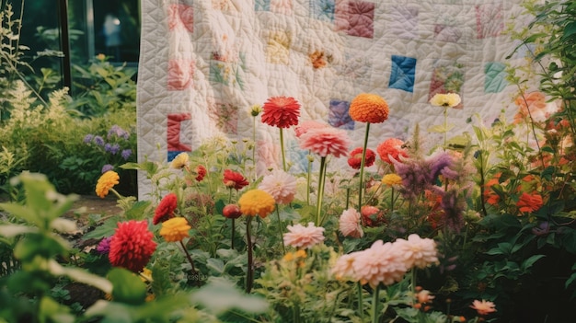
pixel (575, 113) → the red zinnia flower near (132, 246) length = 1.01 m
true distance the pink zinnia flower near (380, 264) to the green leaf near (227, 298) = 0.41 m
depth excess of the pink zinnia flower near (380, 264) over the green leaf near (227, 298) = 0.35 m
